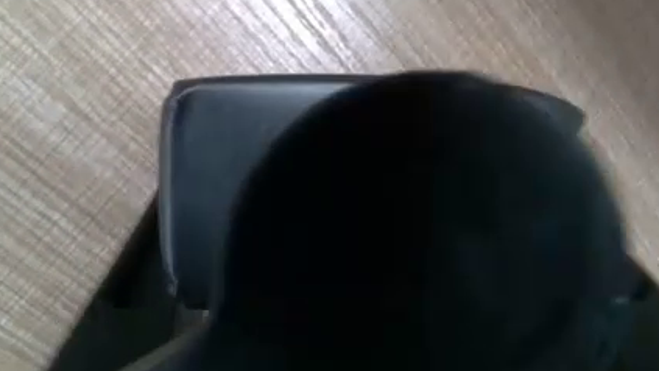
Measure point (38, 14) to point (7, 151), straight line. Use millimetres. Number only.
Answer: 44
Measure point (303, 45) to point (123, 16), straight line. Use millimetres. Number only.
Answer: 61
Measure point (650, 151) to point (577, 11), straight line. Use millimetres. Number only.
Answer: 75
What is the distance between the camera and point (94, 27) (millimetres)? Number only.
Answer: 159
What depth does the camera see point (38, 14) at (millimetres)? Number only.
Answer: 153
